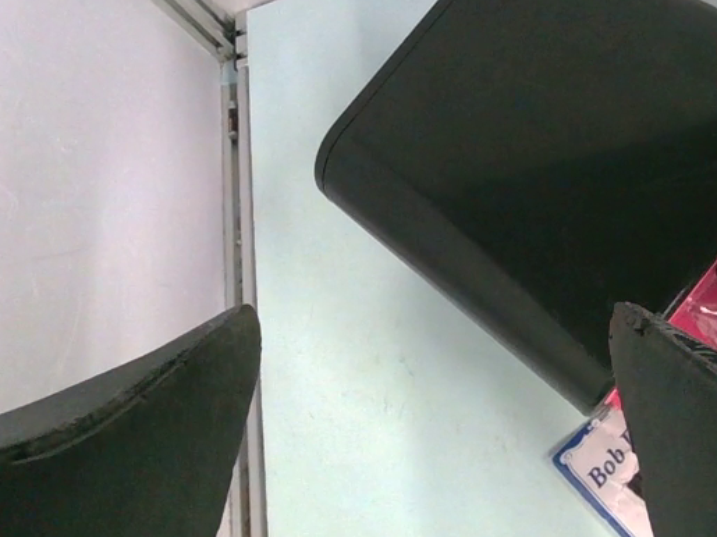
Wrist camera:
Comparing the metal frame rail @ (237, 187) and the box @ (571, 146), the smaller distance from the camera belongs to the box.
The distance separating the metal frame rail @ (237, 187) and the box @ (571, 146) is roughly 410 millimeters.
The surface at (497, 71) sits 286 millimeters from the camera.
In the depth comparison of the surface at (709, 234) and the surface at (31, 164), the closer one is the surface at (709, 234).
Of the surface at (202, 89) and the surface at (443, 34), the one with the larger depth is the surface at (202, 89).
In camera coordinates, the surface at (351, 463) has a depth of 464 millimeters.
